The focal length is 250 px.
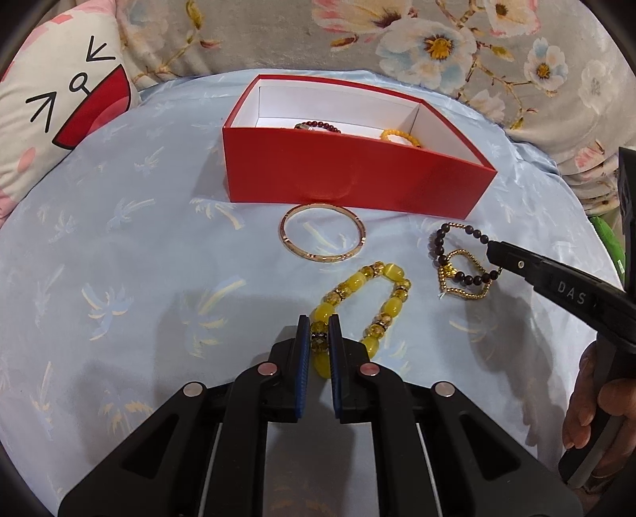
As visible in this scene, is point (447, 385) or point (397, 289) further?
point (397, 289)

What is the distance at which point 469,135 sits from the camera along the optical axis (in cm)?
36.3

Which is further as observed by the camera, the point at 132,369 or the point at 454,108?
the point at 454,108

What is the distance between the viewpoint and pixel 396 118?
0.297 metres

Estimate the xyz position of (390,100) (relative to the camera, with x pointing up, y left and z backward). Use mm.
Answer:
(215, -98, -274)

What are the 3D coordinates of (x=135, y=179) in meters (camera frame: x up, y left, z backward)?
(0.080, 0.185, -0.187)

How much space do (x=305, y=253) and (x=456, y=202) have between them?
149mm

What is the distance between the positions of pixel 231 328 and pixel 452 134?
0.942ft

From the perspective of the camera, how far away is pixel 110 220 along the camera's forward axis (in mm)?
153

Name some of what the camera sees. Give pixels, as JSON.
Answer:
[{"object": "yellow bead bracelet", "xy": [370, 302]}]

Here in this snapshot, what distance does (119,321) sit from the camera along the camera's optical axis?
0.111m

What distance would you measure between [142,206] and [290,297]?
0.498ft

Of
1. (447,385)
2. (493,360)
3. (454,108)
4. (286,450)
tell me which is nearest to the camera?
(447,385)

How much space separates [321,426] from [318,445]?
10 mm

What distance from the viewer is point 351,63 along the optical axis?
0.380 meters

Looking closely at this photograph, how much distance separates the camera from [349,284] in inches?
5.89

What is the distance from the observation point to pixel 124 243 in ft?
0.471

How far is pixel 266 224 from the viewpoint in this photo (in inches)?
6.82
